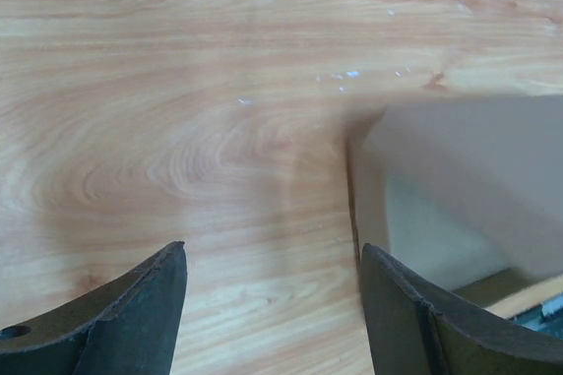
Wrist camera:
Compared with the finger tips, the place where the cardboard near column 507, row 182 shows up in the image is higher.
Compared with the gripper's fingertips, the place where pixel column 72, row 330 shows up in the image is lower.
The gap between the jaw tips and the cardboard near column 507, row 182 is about 5.7 in.
